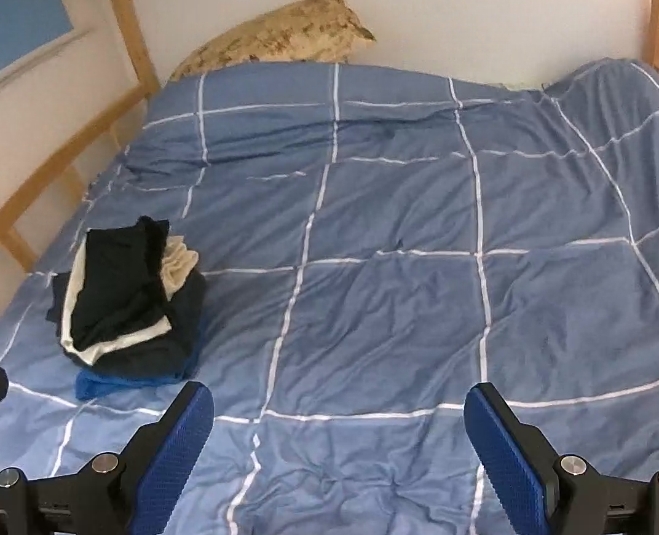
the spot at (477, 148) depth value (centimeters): 79.3
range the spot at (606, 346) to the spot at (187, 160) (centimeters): 98.8
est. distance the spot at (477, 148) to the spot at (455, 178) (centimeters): 15.3
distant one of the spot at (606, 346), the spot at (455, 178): spot at (455, 178)
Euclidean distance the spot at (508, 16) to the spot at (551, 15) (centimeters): 15.4
